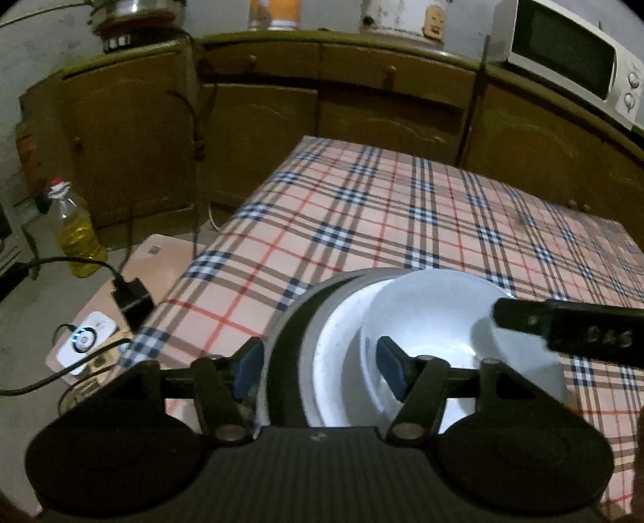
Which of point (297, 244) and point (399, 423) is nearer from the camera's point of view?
point (399, 423)

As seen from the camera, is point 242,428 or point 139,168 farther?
point 139,168

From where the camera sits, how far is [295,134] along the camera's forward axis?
74.5 cm

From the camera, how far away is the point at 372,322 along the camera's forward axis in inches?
5.95

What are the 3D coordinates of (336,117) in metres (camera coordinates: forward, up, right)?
(0.695, 0.403, 0.041)

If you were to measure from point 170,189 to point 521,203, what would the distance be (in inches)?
39.31

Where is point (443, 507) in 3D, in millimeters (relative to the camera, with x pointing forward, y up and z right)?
(36, -40, 21)

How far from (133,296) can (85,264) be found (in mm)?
807

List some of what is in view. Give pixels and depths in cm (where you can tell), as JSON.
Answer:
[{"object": "white plate", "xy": [342, 362]}, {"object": "microwave", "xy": [572, 52]}, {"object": "oil bottle", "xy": [77, 237], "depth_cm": 73.4}, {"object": "grey metal bowl", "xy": [290, 354], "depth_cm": 18.0}, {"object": "plaid table", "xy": [382, 217], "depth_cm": 36.5}, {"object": "white bowl", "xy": [439, 318], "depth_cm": 17.7}]

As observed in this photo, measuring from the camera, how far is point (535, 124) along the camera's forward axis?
521 millimetres

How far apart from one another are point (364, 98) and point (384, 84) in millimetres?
71

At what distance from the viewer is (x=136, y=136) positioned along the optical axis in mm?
714

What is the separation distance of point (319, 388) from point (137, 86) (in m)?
0.924

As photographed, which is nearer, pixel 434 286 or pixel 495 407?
pixel 495 407

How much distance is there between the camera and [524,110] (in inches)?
20.28

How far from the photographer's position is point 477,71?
50.2 centimetres

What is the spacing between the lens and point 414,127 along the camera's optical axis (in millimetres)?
651

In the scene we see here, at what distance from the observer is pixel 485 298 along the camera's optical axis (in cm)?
16.7
